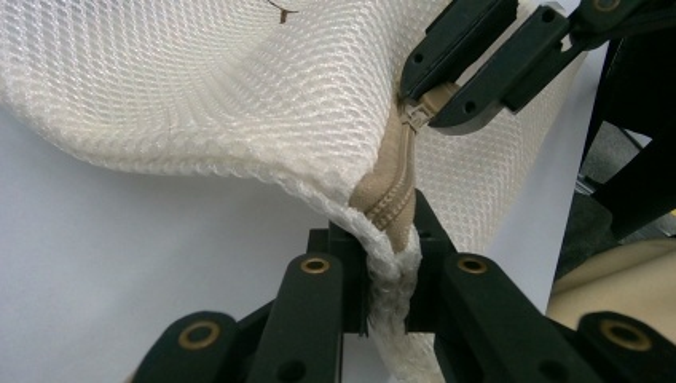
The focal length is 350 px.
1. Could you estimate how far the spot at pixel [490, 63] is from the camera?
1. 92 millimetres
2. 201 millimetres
1
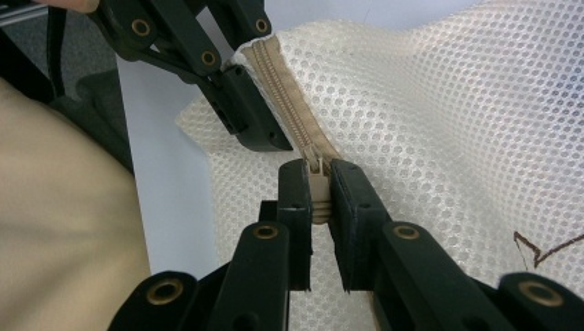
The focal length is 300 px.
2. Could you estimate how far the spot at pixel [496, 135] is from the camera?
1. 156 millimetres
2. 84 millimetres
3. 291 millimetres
1
